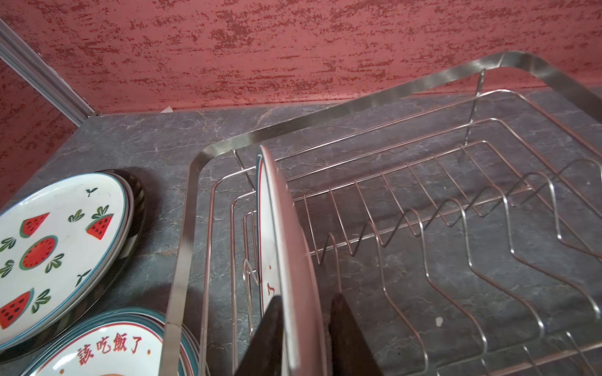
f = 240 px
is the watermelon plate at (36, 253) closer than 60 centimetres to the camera yep
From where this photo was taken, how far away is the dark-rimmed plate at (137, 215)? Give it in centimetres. 30.7
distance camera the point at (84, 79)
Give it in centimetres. 49.0
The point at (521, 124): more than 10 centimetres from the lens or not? yep
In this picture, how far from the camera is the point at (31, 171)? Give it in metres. 0.494
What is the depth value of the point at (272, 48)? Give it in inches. 14.3
